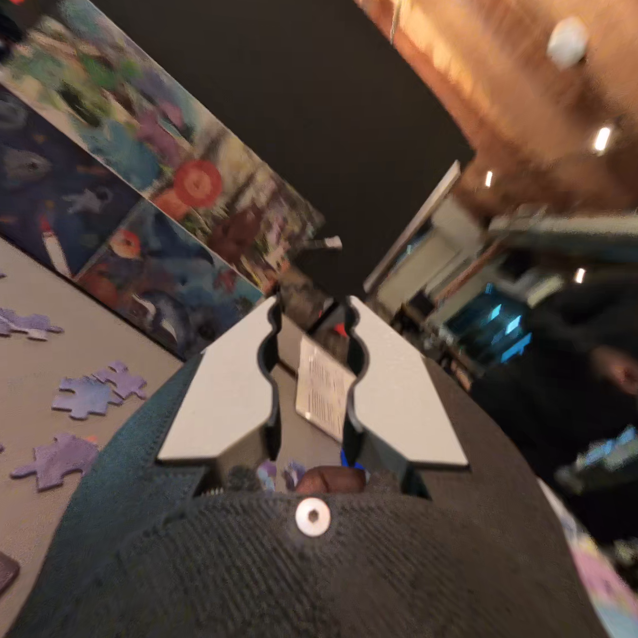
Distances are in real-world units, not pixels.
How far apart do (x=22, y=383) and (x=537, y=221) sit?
573.2 centimetres

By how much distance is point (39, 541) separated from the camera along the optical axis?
0.14 metres

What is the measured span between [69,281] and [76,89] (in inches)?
7.05

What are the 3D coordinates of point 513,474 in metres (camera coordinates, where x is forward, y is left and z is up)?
(0.061, -0.042, -0.034)

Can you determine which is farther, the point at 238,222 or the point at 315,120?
the point at 315,120

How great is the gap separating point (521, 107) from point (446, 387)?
4.85 m

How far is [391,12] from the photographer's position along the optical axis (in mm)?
3662

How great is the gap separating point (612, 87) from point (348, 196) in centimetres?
372.4

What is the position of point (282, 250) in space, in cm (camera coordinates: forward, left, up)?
(31.5, 4.1, 7.6)

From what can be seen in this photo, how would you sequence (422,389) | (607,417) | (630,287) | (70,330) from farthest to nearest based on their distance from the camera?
(607,417)
(630,287)
(70,330)
(422,389)

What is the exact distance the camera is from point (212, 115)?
290mm

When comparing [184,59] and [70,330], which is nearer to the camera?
[70,330]

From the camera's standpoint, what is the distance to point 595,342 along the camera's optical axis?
74.1cm

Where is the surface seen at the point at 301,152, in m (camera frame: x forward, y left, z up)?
(0.338, 0.020, 0.198)

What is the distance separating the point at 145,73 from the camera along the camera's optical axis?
27.4cm

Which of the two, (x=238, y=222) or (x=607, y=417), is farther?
(x=607, y=417)

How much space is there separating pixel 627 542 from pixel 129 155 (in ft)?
8.16

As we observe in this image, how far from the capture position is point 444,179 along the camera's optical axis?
15.10 inches

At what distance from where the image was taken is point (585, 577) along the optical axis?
303 millimetres

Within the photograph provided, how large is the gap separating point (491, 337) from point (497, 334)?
0.11 metres

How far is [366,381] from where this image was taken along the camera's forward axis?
83 mm

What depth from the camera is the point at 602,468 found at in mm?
1749

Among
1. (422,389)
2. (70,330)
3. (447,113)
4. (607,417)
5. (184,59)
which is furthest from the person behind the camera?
(607,417)
